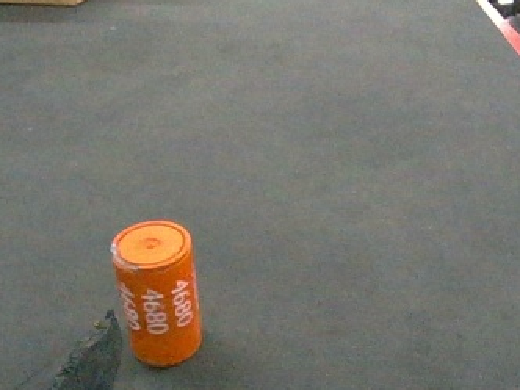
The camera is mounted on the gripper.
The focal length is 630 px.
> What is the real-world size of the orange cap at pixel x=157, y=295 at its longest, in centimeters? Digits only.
9.1
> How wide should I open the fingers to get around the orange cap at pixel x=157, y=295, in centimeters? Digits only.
4.4
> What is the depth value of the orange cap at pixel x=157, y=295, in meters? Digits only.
0.357
